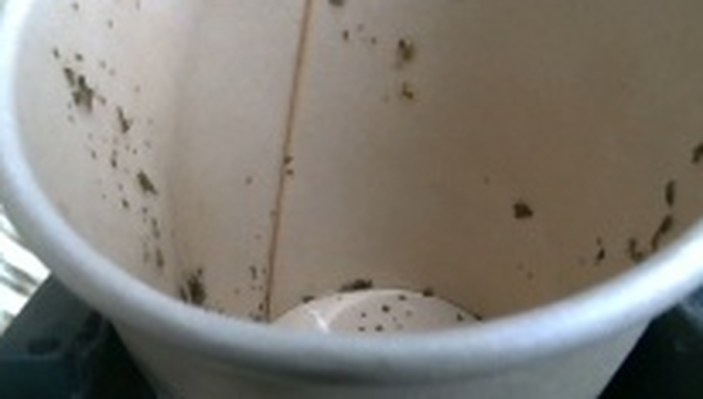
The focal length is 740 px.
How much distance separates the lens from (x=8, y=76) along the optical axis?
0.201 ft

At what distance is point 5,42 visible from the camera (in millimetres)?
63

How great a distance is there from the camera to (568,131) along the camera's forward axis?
92mm

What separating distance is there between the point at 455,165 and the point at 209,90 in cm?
3.8

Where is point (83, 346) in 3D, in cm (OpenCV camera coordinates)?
(-2.6, 1.4, 7.1)

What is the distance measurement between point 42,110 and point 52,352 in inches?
0.91

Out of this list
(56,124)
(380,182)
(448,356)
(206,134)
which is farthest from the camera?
(380,182)

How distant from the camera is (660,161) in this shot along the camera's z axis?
79 mm

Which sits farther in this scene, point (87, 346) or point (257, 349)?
point (87, 346)

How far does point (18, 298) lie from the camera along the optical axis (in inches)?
6.35

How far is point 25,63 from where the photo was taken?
2.54 inches

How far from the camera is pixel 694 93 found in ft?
0.24

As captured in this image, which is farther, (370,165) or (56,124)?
(370,165)

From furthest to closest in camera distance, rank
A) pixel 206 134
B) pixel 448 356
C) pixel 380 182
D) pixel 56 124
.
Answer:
pixel 380 182, pixel 206 134, pixel 56 124, pixel 448 356

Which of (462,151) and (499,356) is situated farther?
(462,151)

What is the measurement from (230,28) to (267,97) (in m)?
0.01

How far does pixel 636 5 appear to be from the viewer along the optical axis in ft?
0.26

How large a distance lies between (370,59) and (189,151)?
0.091 feet

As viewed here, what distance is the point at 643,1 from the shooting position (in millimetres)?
79

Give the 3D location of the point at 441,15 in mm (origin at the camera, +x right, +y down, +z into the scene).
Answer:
(12, -24, 97)

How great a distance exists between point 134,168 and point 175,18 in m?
0.02

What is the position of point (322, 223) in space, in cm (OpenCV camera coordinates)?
(-0.5, 0.4, 12.4)

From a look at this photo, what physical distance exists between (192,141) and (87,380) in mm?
38
